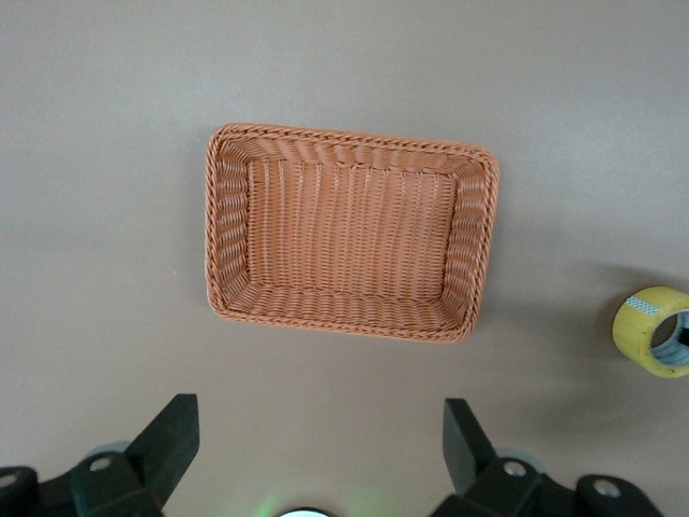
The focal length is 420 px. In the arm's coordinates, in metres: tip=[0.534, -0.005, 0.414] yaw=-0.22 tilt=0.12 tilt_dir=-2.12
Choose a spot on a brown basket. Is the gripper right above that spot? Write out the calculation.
Brown basket: pixel (348, 232)
Going straight down, the gripper lands at: (352, 246)
Error right in the picture: about -0.006 m
Error up in the picture: about 0.020 m
Picture right, in the arm's axes = (cos(yaw), sin(yaw)) = (cos(-0.22), sin(-0.22)) = (0.976, -0.218)
Picture up, in the arm's axes = (-sin(yaw), cos(yaw)) = (0.218, 0.976)
Move = error right * picture right + error up * picture up = -0.006 * (0.976, -0.218) + 0.020 * (0.218, 0.976) = (-0.001, 0.021) m
Goal = tip + move = (0.534, -0.005) + (-0.001, 0.021) = (0.533, 0.016) m
Distance to move = sqrt((-0.001)^2 + 0.021^2) = 0.021 m
Lined up (within 0.02 m)? 0.021 >= 0.02, so no
